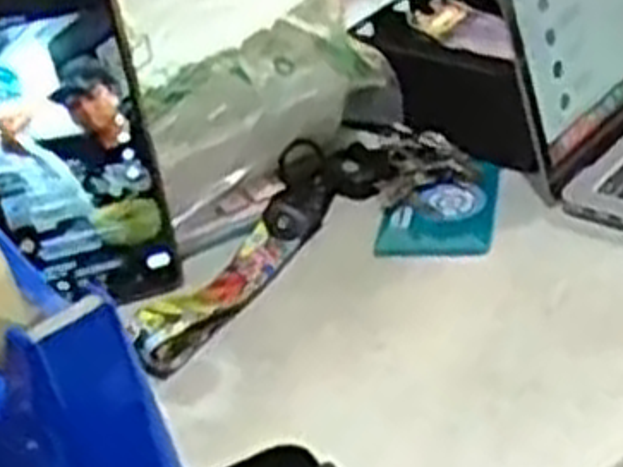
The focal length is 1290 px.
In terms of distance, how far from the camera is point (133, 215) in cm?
64.7

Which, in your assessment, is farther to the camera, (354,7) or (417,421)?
(354,7)

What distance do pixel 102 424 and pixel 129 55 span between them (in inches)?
7.95

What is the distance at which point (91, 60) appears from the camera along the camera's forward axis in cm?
61.3

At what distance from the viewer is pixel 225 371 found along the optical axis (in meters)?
0.60

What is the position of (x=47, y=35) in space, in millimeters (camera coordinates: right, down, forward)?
(-119, -90, 604)

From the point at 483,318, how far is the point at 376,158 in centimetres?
13.6

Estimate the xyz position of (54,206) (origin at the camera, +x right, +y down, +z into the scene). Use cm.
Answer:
(-12.2, -1.2, 63.5)

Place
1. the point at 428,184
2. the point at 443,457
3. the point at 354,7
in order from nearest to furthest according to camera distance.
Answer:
the point at 443,457, the point at 428,184, the point at 354,7

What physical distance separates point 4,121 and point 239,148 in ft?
0.40

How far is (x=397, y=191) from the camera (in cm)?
70.8

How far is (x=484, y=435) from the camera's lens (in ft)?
1.78

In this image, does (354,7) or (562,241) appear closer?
(562,241)

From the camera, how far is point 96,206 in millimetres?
640

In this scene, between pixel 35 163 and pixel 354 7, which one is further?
pixel 354 7

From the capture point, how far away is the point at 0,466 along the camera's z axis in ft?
1.71

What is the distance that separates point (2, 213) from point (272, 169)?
0.15 metres

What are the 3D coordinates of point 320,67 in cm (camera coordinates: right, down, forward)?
(0.5, -8.5, 66.6)

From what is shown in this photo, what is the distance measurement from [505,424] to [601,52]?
0.25m

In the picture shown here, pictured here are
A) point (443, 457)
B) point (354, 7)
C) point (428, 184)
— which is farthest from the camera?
point (354, 7)

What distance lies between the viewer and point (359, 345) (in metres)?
0.61

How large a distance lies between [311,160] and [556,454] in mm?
260

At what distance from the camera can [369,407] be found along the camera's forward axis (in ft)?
1.87
